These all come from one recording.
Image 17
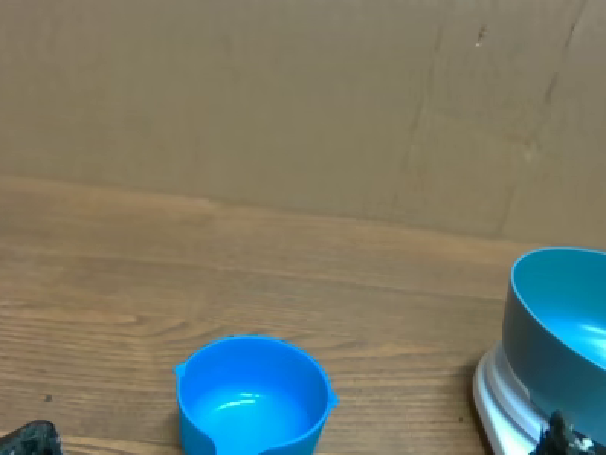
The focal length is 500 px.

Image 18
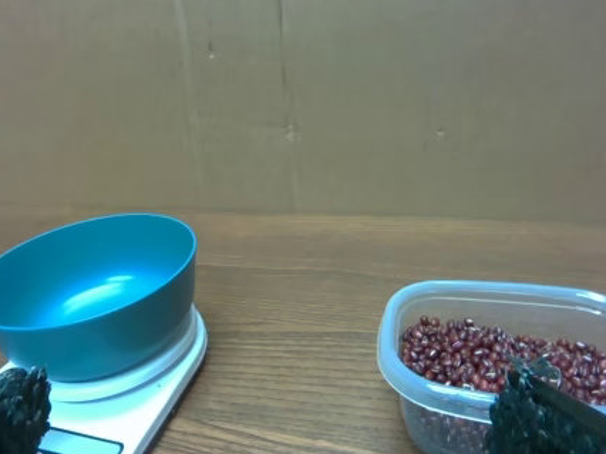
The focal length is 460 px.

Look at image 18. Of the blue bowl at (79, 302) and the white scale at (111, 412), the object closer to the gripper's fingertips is the white scale.
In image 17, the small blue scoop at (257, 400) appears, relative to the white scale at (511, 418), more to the left.
